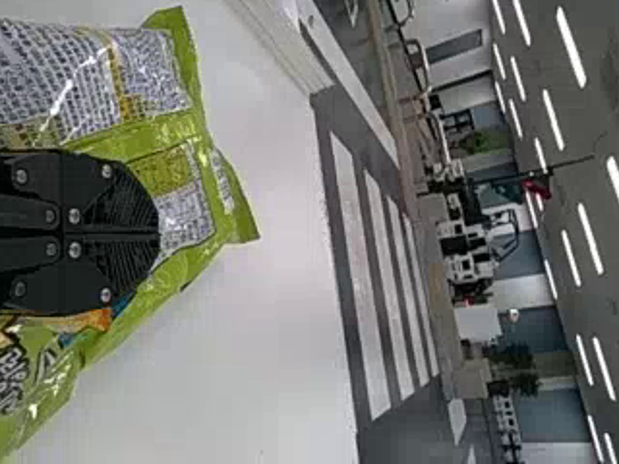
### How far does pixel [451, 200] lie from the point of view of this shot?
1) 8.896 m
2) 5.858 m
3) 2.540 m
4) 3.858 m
1

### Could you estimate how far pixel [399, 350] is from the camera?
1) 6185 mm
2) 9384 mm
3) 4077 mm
3

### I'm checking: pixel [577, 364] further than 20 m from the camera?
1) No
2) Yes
1

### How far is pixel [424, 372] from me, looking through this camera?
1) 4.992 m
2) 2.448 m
1

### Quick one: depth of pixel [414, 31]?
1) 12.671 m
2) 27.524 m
1

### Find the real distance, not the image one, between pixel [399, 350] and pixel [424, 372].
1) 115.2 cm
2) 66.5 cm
1

